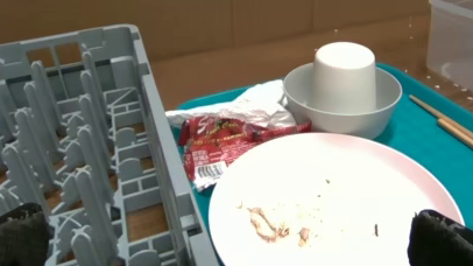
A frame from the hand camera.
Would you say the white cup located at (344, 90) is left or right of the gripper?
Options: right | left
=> right
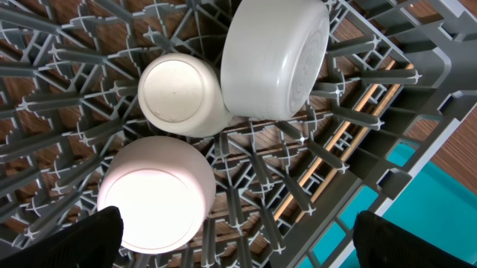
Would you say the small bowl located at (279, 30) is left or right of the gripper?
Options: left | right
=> right
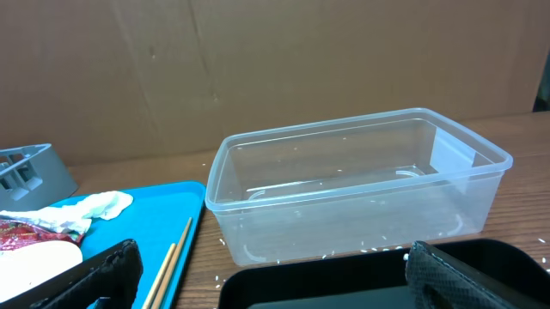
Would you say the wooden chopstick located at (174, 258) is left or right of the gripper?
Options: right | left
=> left
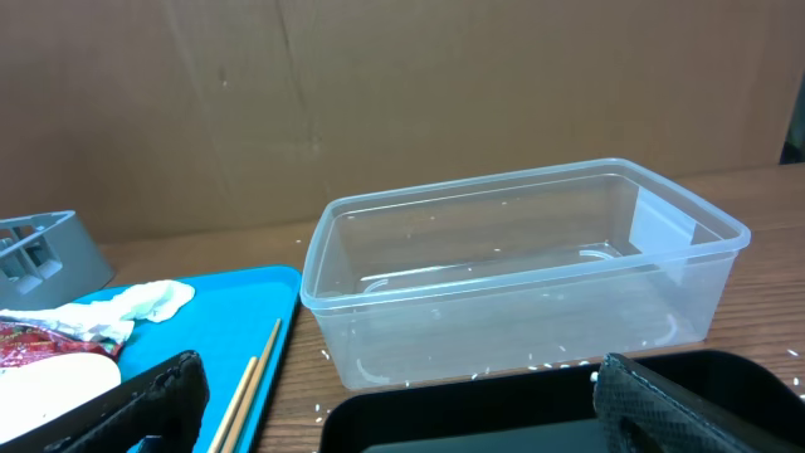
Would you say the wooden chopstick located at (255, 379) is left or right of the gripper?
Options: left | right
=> left
